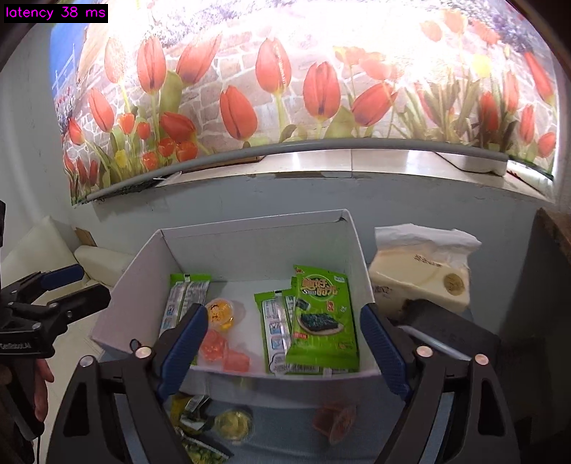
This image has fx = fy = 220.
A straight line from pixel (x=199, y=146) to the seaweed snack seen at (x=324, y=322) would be 36.9 centimetres long.
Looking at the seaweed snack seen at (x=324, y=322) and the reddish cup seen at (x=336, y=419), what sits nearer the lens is the reddish cup.
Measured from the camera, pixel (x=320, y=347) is 20.2 centimetres away.
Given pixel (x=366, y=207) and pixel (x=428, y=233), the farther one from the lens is pixel (x=366, y=207).
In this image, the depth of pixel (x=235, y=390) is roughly 14.3 centimetres.
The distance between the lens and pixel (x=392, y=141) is 31.7 centimetres.
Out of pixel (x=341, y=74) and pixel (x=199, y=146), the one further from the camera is pixel (x=199, y=146).
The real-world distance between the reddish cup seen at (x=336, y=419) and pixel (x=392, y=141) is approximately 38.9 centimetres.
